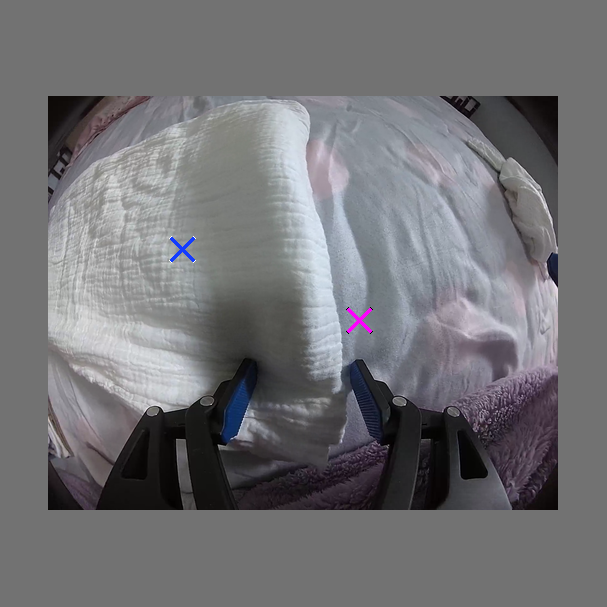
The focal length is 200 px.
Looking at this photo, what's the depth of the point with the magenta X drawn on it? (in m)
0.118 m
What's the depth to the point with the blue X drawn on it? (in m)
0.096 m
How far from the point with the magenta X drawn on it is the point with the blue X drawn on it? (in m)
0.116 m
